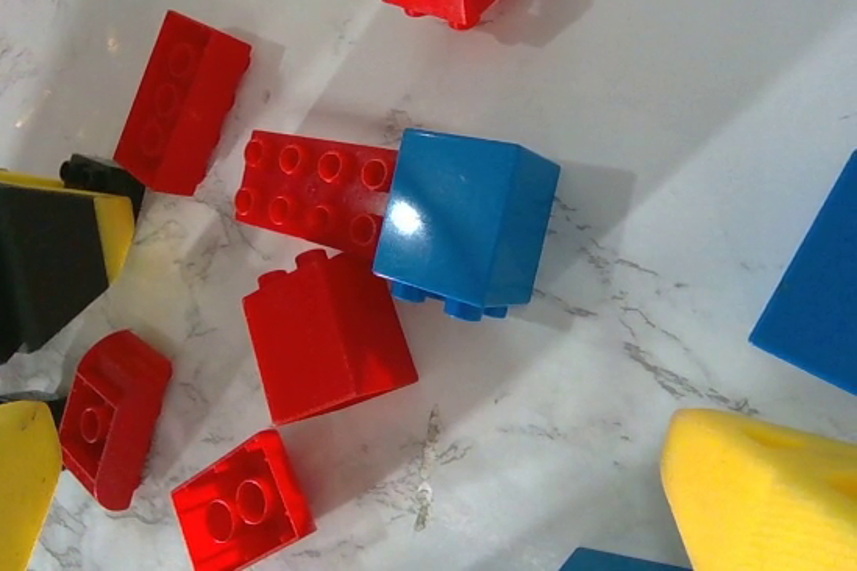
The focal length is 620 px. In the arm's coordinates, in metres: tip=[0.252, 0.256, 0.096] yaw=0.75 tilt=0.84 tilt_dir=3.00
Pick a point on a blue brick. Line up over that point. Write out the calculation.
Blue brick: pixel (467, 220)
Spot straight below the gripper: (548, 387)
Gap right in the image ~ -0.006 m
Gap up in the image ~ 0.041 m
Image right, in the arm's axes = (cos(yaw), sin(yaw)) = (cos(0.75), sin(0.75)) = (0.732, 0.682)
Image up, in the arm's axes = (-sin(yaw), cos(yaw)) = (-0.682, 0.732)
Move = gap right * image right + gap up * image up = -0.006 * (0.732, 0.682) + 0.041 * (-0.682, 0.732) = (-0.032, 0.026) m
Target = tip + move = (0.252, 0.256) + (-0.032, 0.026) = (0.220, 0.282) m
Length of the move = sqrt((-0.032)**2 + 0.026**2) = 0.041 m
Already lined up (within 0.02 m)? 0.041 >= 0.02, so no
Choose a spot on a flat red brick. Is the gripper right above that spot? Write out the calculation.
Flat red brick: pixel (319, 189)
Spot straight below the gripper: (548, 387)
Gap right in the image ~ -0.059 m
Gap up in the image ~ 0.057 m
Image right, in the arm's axes = (cos(yaw), sin(yaw)) = (cos(0.75), sin(0.75)) = (0.732, 0.682)
Image up, in the arm's axes = (-sin(yaw), cos(yaw)) = (-0.682, 0.732)
Move = gap right * image right + gap up * image up = -0.059 * (0.732, 0.682) + 0.057 * (-0.682, 0.732) = (-0.082, 0.001) m
Target = tip + move = (0.252, 0.256) + (-0.082, 0.001) = (0.170, 0.257) m
Length of the move = sqrt((-0.082)**2 + 0.001**2) = 0.082 m
Lined up (within 0.02 m)? 0.082 >= 0.02, so no
